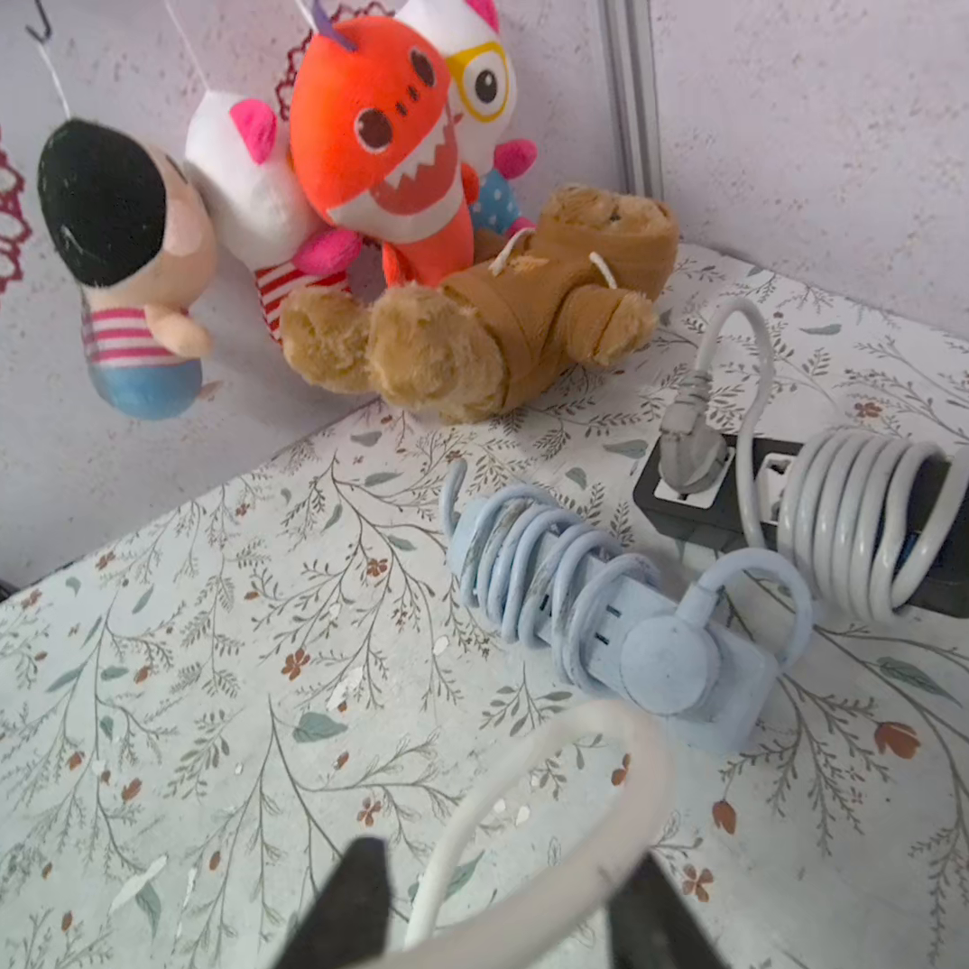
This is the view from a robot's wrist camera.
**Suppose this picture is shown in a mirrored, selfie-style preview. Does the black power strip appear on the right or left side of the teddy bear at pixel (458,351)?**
left

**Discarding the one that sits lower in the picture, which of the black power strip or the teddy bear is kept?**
the teddy bear

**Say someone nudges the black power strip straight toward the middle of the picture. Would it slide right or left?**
left

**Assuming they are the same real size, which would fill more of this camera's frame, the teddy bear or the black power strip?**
the black power strip

